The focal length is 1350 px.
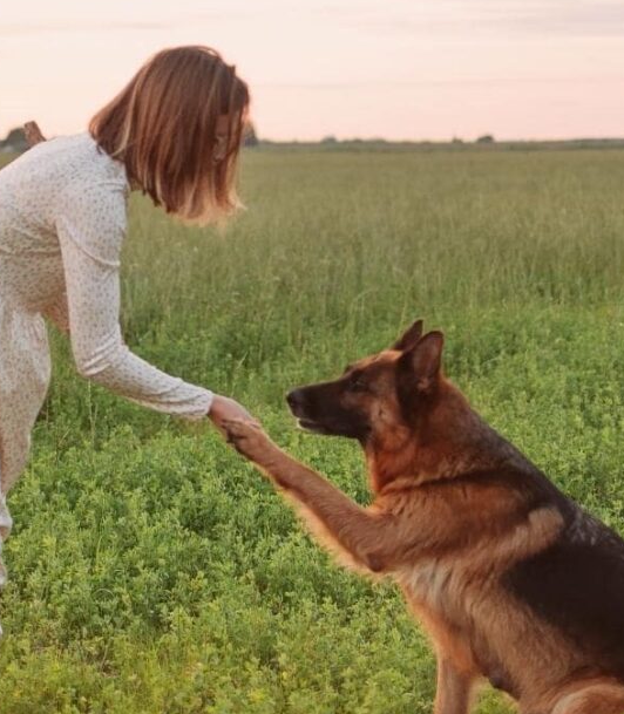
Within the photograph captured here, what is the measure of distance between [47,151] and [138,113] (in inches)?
11.3

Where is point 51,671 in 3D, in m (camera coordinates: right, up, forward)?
(-0.94, -1.13, 4.84)

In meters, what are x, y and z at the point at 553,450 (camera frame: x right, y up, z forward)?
(1.32, -0.51, 7.37)

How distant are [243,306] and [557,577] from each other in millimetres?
7503

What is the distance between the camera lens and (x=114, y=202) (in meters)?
3.79

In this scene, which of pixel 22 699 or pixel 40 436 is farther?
pixel 40 436

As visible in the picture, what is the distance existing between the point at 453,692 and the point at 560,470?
10.0 feet

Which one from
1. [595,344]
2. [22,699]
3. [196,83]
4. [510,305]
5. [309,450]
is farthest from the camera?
[510,305]

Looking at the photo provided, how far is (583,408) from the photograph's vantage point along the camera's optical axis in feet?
28.5

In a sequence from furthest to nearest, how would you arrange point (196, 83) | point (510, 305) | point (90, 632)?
point (510, 305) → point (90, 632) → point (196, 83)

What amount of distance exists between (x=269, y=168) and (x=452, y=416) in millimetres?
44174

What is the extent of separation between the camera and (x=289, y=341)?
419 inches

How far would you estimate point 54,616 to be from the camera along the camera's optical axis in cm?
575

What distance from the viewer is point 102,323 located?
3.85m

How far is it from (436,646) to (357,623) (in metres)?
1.07

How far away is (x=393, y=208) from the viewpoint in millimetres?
19799

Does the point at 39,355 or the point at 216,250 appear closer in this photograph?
the point at 39,355

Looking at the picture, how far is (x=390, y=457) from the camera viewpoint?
4324 millimetres

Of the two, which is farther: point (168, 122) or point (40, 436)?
point (40, 436)

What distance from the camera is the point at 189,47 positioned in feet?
12.6

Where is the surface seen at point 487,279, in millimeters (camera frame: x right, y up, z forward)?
(1668, 736, 12828)

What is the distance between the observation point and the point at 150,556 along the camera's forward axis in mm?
6128

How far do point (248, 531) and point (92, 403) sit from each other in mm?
2534
